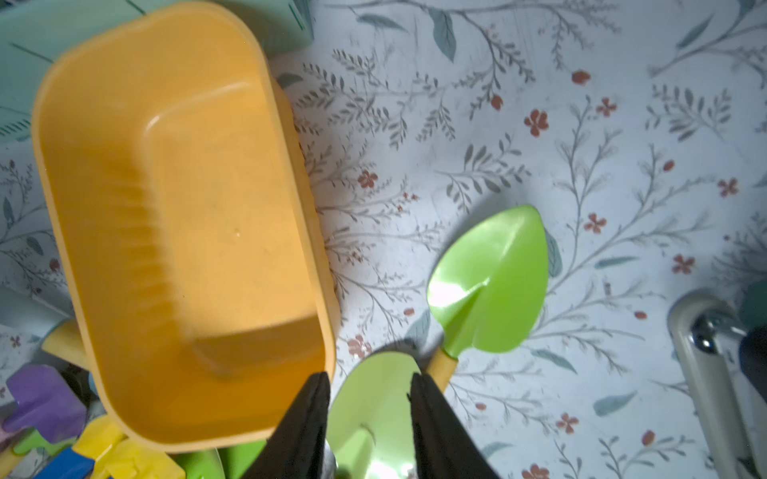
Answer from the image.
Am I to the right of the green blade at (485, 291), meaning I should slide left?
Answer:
No
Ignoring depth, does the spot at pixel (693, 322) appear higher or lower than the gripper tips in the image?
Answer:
Higher
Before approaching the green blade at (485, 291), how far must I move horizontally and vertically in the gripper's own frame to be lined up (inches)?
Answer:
3.3 right, then 1.4 down
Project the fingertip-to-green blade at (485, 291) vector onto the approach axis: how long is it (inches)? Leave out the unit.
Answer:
3.9
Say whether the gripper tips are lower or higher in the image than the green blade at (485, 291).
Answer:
Lower
